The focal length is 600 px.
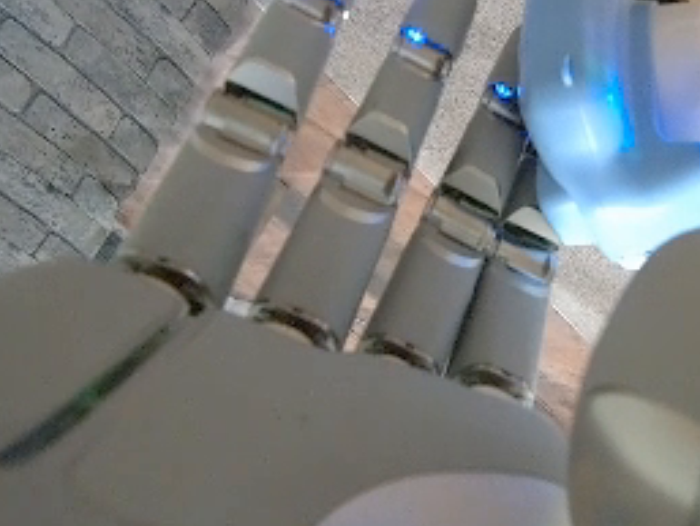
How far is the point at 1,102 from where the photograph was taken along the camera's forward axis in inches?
18.62

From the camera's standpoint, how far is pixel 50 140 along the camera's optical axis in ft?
1.567

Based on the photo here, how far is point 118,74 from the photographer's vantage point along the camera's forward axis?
0.465m

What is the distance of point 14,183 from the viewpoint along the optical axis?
48.5cm

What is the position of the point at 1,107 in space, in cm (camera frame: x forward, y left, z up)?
(47.4, 22.7, 10.1)

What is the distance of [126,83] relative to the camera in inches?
18.34

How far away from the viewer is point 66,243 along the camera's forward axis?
0.491m

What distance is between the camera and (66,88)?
47.0cm

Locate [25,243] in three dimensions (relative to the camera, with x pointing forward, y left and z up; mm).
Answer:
(492, 216, 16)

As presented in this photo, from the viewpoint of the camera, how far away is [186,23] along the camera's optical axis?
45.2 cm

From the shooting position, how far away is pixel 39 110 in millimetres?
474
